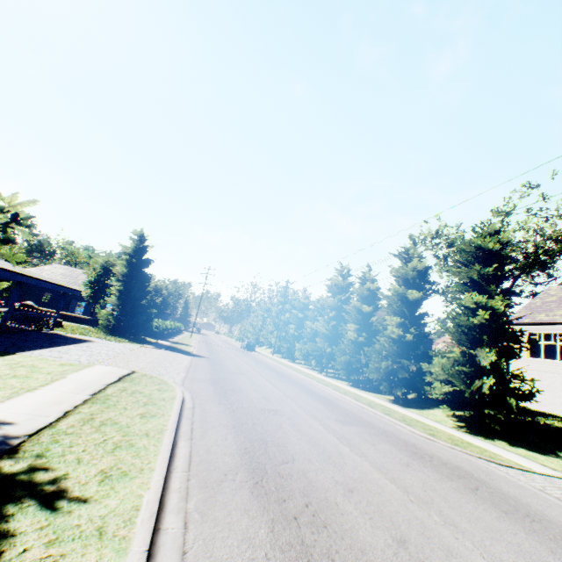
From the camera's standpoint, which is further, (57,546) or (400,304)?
(400,304)

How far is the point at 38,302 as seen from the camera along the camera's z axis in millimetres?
44688

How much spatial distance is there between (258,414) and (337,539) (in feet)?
18.0

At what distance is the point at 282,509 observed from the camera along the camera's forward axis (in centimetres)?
404

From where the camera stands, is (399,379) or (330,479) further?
(399,379)

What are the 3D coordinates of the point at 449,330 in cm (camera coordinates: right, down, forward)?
(872, 257, 1458)

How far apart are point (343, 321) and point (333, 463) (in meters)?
23.9

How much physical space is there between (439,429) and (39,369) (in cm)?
1505

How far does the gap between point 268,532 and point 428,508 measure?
3.22m

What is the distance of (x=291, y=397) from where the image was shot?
12.8 meters

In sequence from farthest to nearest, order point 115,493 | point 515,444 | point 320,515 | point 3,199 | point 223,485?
point 515,444 → point 3,199 → point 223,485 → point 320,515 → point 115,493

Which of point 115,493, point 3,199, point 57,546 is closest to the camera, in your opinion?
point 57,546

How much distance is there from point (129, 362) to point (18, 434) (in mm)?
9049

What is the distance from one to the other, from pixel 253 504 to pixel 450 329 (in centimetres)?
1389

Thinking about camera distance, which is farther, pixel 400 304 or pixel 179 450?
pixel 400 304

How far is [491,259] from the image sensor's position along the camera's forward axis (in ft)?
48.6

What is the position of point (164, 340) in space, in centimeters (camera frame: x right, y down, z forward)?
(-1217, 620, 2939)

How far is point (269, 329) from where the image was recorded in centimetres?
5053

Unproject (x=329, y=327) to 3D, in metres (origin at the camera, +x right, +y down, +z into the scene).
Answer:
(5.12, 4.93, 29.52)

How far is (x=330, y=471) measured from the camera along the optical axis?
5691 mm

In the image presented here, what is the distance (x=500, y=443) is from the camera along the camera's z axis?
11750 millimetres

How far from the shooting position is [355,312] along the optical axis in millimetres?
25016

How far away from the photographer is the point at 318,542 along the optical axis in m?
3.52
